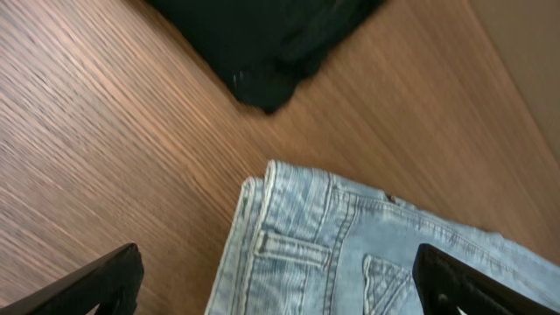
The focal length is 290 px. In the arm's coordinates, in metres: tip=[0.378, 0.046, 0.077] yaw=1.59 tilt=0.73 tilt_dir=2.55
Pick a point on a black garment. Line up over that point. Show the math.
Black garment: at (263, 40)
Where the gripper would land: (211, 229)
Error right in the image ≈ 0.018 m
Error up in the image ≈ 0.111 m
Image right, in the arm's axes = (cos(yaw), sin(yaw)) = (cos(1.59), sin(1.59)) = (-0.019, 1.000)
Image up, in the arm's axes = (-sin(yaw), cos(yaw)) = (-1.000, -0.019)
Move = error right × image right + error up × image up = 0.018 × (-0.019, 1.000) + 0.111 × (-1.000, -0.019) = (-0.111, 0.016) m
Goal = tip + move = (0.378, 0.046) + (-0.111, 0.016) = (0.267, 0.062) m
Length of the move = √((-0.111)² + 0.016²) = 0.112 m
Lined up before the move (within 0.02 m)? 0.112 ≥ 0.02, so no
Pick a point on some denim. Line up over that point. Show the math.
Denim: at (281, 258)
Where the gripper would land: (211, 229)
Error right in the image ≈ 0.040 m
Error up in the image ≈ -0.018 m
Image right, in the arm's axes = (cos(yaw), sin(yaw)) = (cos(1.59), sin(1.59)) = (-0.019, 1.000)
Image up, in the arm's axes = (-sin(yaw), cos(yaw)) = (-1.000, -0.019)
Move = error right × image right + error up × image up = 0.040 × (-0.019, 1.000) + (-0.018) × (-1.000, -0.019) = (0.017, 0.040) m
Goal = tip + move = (0.378, 0.046) + (0.017, 0.040) = (0.395, 0.086) m
Length of the move = √(0.017² + 0.040²) = 0.043 m
Lined up before the move (within 0.02 m)? 0.043 ≥ 0.02, so no
